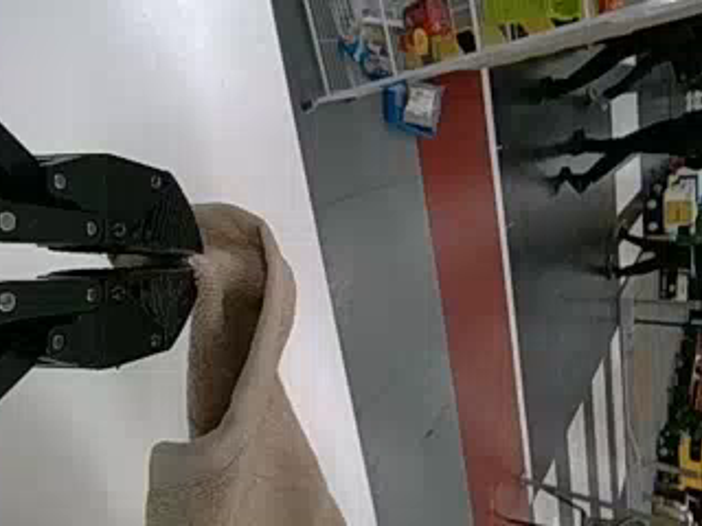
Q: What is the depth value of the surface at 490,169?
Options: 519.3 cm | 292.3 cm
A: 292.3 cm
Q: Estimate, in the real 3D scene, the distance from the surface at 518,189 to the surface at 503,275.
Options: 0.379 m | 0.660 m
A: 0.660 m
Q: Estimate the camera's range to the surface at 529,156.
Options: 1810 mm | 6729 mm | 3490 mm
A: 3490 mm
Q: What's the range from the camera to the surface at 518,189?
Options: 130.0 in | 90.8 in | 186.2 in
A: 130.0 in
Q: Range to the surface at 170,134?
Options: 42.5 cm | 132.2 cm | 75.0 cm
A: 42.5 cm
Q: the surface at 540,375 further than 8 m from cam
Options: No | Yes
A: No
